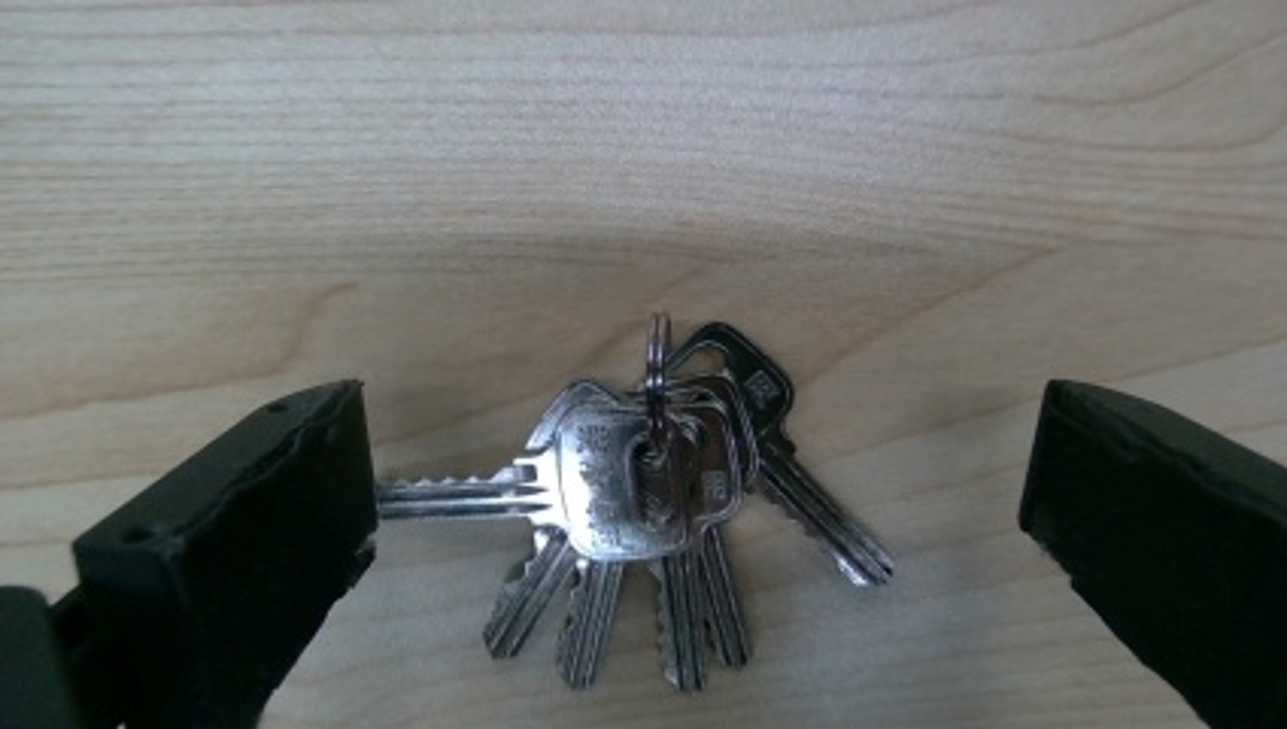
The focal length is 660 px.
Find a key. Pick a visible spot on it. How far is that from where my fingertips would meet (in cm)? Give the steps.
Where the fingertips would meet: at (694, 402), depth ≈ 11.2 cm
Key: at (863, 563), depth ≈ 10.9 cm
Ahead = object depth − fingertip depth = 10.9 − 11.2 = -0.3 cm
Right of the fingertips ≈ 2.8 cm
Down from the fingertips ≈ 2.6 cm
Distance = √(ahead² + right² + down²) = √((-0.3)² + 2.8² + 2.6²) = 3.8 cm
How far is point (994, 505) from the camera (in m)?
0.109
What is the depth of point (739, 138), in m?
0.098
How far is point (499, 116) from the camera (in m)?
0.096
